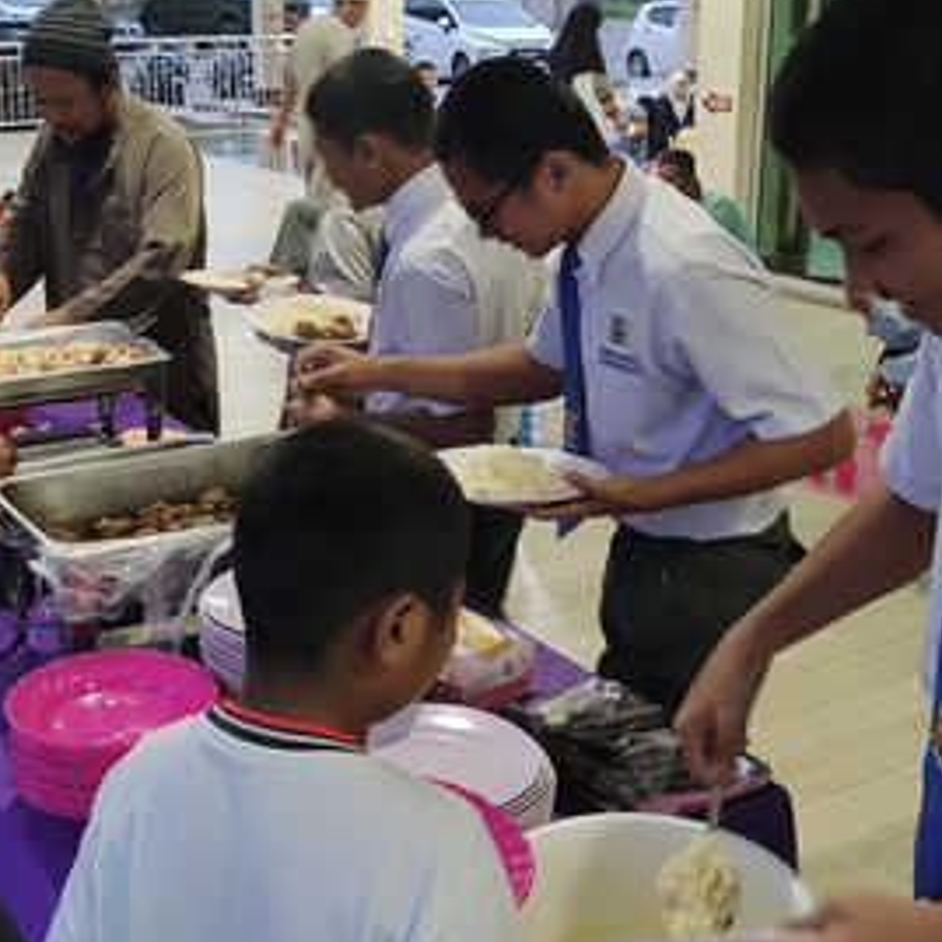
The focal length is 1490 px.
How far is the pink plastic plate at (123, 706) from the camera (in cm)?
165.6
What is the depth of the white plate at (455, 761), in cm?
148.1
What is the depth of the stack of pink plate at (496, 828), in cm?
125.1
